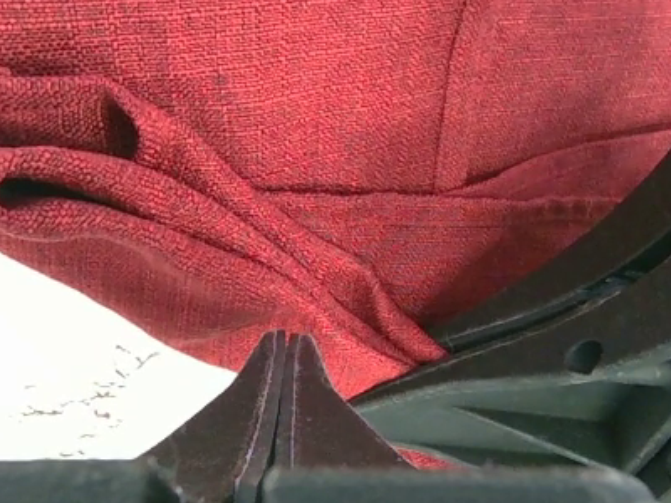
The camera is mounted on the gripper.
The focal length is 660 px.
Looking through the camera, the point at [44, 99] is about 0.11 m away.
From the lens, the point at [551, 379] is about 0.15 m away.
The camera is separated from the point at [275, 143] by 0.13 m.
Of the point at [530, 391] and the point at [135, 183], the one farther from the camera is the point at [530, 391].
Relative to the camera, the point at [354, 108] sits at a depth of 0.14 m.
